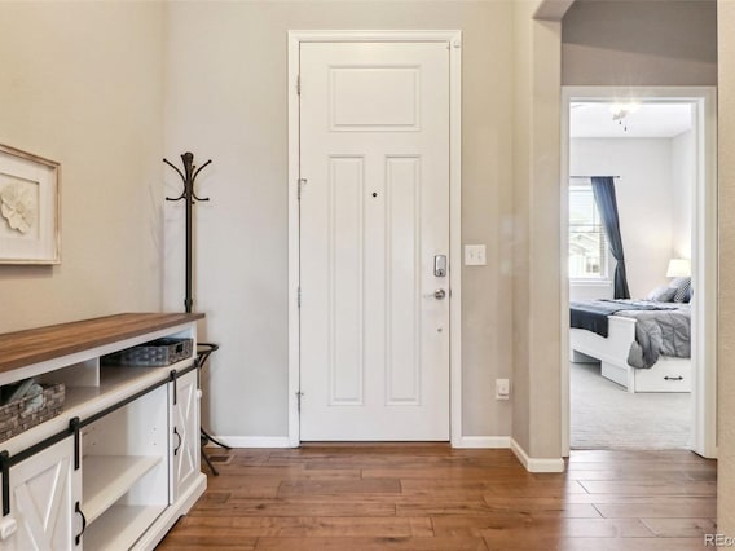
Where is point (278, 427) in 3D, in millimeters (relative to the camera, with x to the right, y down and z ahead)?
(-546, 939, 2716)

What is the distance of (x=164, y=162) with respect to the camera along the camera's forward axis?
8.78 feet

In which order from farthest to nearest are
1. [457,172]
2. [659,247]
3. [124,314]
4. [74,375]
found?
[659,247] → [457,172] → [124,314] → [74,375]

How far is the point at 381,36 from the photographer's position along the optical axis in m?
2.67

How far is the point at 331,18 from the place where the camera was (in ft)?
8.80

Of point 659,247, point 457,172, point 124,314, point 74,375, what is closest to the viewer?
point 74,375

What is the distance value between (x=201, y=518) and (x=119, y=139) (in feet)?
6.16

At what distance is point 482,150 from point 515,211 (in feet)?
1.40

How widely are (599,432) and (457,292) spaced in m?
1.43

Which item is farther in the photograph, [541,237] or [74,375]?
[541,237]

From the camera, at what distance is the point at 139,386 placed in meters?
1.65

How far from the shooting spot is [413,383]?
2.69m

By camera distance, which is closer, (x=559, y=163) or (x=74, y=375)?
(x=74, y=375)

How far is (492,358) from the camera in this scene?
268 centimetres

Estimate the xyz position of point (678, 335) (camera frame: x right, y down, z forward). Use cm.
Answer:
(280, 54, 390)

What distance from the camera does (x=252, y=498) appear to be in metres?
2.09

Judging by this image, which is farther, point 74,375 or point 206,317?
point 206,317

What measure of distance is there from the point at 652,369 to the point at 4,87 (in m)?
4.76

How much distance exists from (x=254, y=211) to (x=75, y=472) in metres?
1.71

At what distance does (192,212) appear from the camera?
267 cm

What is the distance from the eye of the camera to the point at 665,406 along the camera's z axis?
3.54 meters

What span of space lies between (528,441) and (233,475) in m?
1.60

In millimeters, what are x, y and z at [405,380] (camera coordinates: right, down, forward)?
(236, 649, 2694)
